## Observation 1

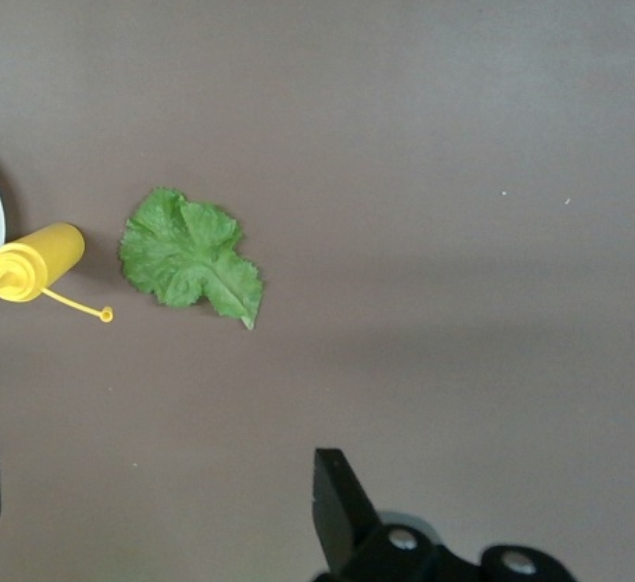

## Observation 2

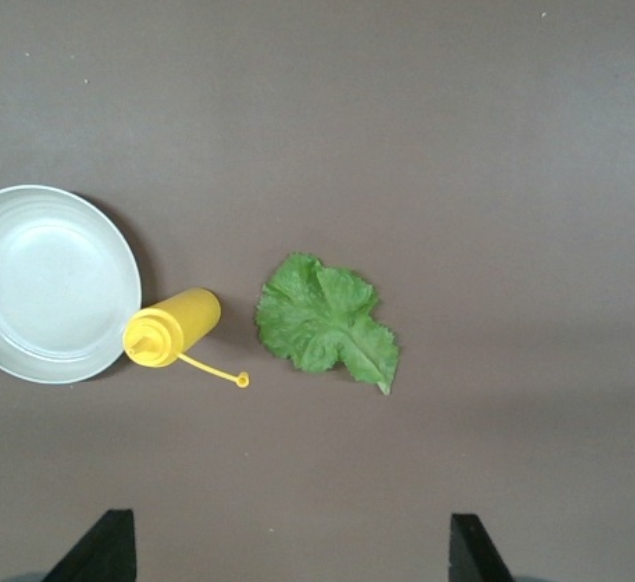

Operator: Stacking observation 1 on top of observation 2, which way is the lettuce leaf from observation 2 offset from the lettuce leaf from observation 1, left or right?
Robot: right
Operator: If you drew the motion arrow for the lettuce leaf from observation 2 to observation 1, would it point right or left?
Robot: left
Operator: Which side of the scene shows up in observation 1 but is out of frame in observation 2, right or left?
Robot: right
